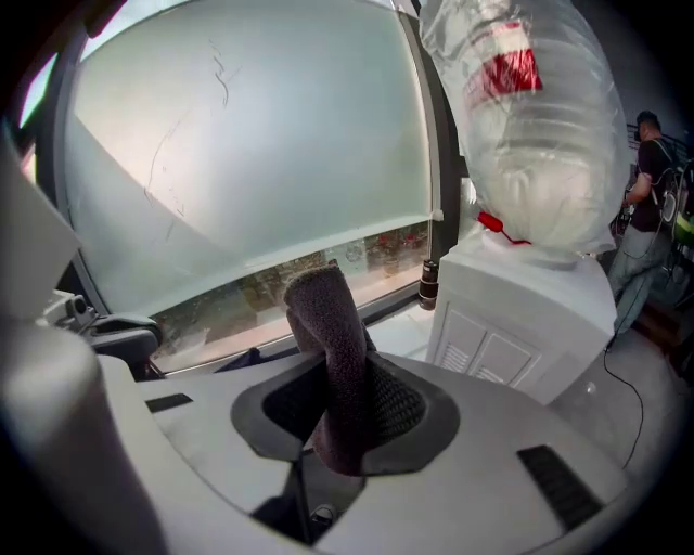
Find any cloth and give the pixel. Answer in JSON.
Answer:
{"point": [332, 338]}
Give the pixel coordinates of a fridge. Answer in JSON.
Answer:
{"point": null}
